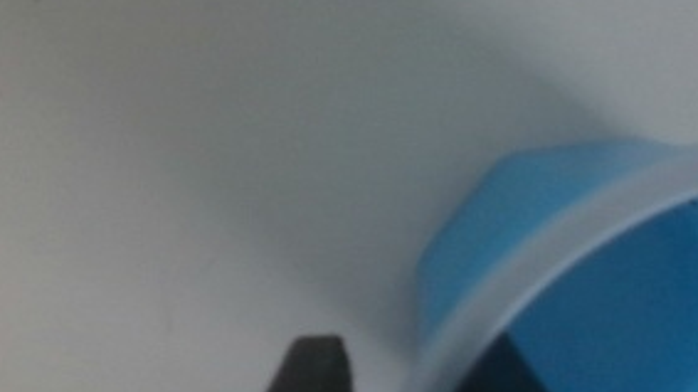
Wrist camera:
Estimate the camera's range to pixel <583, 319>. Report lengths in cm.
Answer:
17.1 centimeters
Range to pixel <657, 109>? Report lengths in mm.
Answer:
168 millimeters
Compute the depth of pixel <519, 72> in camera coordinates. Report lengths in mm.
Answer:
164 millimeters
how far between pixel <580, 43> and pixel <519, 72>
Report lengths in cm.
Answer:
1.0 centimeters
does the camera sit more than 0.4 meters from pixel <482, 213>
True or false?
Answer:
False
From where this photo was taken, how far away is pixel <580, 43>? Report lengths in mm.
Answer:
164 millimeters
